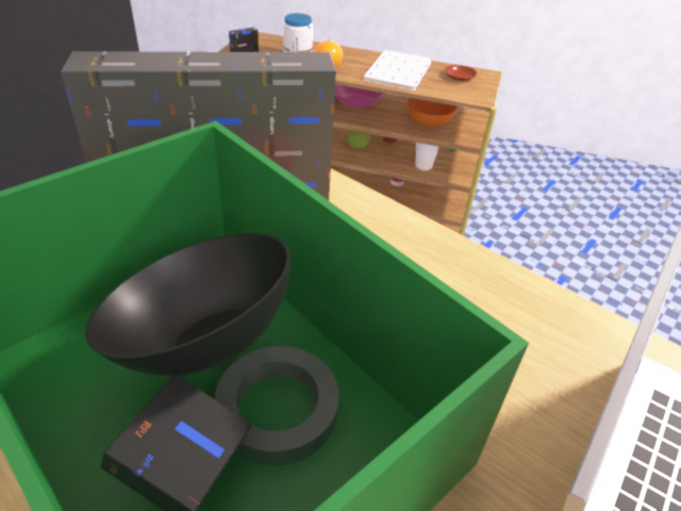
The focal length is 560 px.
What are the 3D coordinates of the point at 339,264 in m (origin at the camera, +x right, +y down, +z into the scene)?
(-0.001, 0.008, 0.519)

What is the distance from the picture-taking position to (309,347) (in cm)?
58.8

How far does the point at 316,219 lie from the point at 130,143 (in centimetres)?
30.4

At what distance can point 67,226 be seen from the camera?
0.54m

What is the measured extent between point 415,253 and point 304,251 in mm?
208

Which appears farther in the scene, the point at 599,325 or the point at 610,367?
the point at 599,325

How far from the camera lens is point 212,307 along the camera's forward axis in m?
0.55

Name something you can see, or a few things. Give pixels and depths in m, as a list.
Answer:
- box [205,92]: 0.651 m
- bowl [193,306]: 0.547 m

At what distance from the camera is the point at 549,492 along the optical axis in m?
0.49

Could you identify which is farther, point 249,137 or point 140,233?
point 249,137

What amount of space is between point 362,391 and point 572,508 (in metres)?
0.30

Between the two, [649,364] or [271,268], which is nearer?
[271,268]

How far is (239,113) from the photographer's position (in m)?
0.67

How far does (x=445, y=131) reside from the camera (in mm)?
1661

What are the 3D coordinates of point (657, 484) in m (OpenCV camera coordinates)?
(0.275, 0.199, 0.484)

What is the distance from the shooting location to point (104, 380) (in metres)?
0.54

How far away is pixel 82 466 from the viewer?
1.562ft

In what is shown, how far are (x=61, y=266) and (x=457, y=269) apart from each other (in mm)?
450
